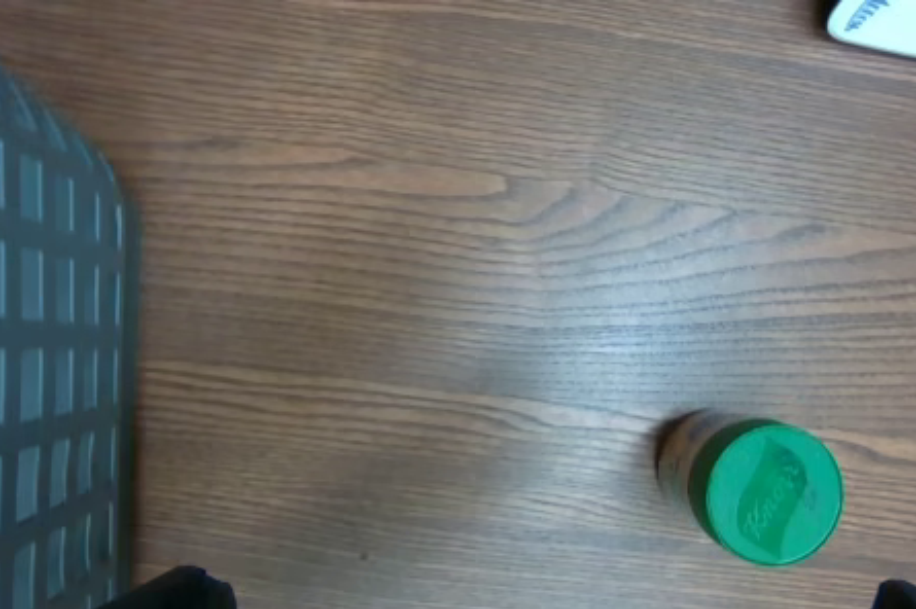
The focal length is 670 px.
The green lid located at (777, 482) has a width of 64 mm.
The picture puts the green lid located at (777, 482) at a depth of 303 mm.
